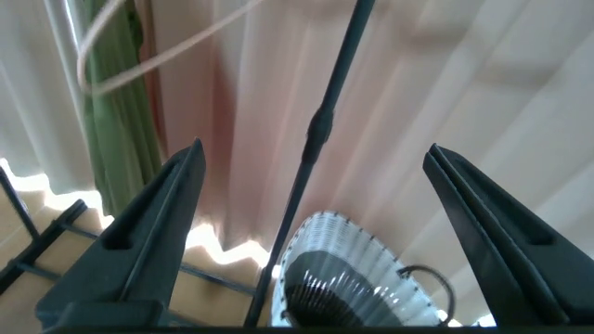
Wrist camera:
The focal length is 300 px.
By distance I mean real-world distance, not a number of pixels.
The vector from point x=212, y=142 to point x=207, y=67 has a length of 8.7 inches.
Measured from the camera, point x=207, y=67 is 26.6 inches away.
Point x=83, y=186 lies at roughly 41.0 inches from the camera.
